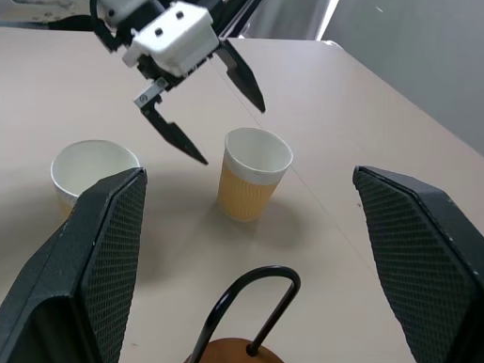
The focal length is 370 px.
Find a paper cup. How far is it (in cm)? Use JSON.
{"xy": [257, 161], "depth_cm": 41.6}
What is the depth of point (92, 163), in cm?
34.0
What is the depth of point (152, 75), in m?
0.313
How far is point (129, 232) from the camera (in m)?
0.085
